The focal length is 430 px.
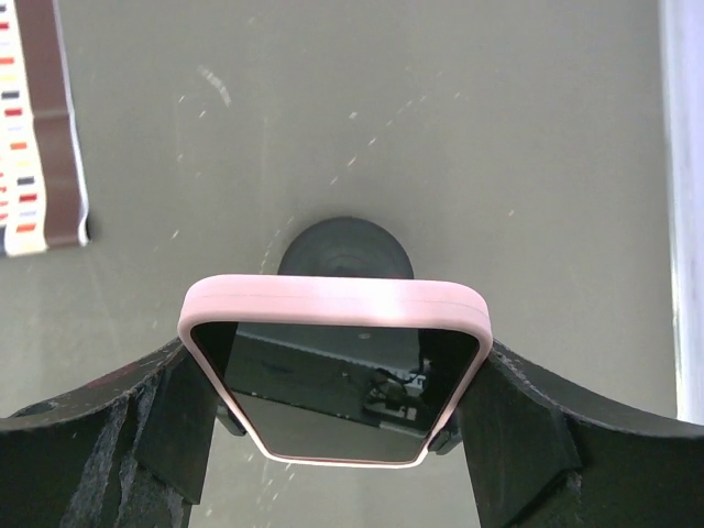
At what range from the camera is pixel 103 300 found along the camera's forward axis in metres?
0.355

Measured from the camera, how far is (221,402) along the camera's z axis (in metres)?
0.142

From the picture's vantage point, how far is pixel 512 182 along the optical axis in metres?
0.409

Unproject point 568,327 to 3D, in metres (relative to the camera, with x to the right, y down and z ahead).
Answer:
(0.210, 0.058, 0.416)

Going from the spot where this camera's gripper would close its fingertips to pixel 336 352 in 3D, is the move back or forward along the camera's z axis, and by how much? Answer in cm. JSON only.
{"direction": "back", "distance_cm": 4.0}

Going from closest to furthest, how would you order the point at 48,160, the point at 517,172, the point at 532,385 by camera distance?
the point at 532,385 < the point at 48,160 < the point at 517,172

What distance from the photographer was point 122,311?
35.8 cm

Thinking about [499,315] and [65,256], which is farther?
[499,315]

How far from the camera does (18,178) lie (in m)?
0.345

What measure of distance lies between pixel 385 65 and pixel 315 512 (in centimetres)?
40.7

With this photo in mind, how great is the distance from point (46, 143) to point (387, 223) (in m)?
0.292

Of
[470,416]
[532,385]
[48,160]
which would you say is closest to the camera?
[532,385]

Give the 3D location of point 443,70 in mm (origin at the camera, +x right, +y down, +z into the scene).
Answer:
(86, -184, 400)

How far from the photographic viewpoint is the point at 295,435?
170 mm

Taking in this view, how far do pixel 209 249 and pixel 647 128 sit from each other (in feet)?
1.455

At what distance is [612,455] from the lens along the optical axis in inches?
2.30

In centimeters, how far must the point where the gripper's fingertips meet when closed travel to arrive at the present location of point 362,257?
20.8

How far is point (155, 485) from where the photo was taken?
0.088 metres

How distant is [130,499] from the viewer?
0.253 ft

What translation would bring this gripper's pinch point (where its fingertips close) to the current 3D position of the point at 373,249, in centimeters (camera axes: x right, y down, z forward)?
(2.1, -3.5, 20.6)

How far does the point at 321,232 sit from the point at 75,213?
200 mm

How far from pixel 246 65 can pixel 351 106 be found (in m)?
0.097

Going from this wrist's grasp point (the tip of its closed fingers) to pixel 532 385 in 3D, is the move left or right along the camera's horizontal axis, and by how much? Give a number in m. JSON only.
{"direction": "right", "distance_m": 0.041}

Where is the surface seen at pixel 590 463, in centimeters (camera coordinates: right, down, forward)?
(3.6, 2.9, 6.4)

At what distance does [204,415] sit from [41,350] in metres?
0.315

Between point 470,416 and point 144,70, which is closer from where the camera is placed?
point 470,416

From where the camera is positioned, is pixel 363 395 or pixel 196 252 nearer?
pixel 363 395
